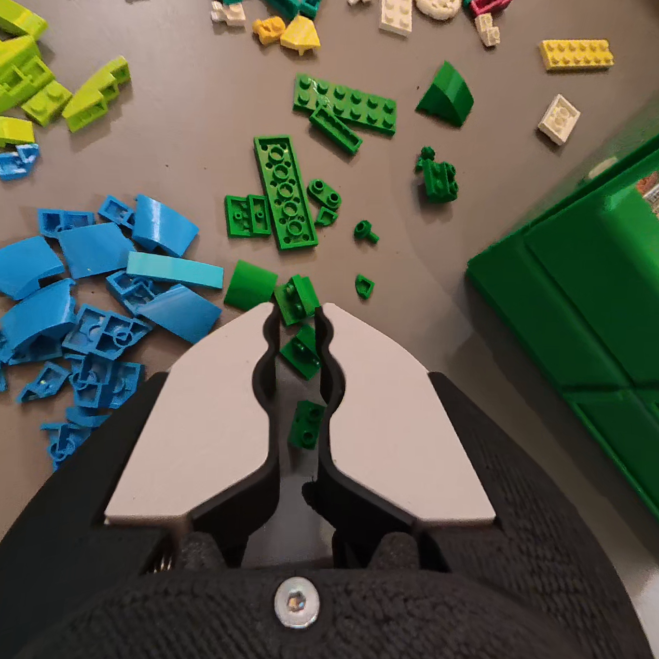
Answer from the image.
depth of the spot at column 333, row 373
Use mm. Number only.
98
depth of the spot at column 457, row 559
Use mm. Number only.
59
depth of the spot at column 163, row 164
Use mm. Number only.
146
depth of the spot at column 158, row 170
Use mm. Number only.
145
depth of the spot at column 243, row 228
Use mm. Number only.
152
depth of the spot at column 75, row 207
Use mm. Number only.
132
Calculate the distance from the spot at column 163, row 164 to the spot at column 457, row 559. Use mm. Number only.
155
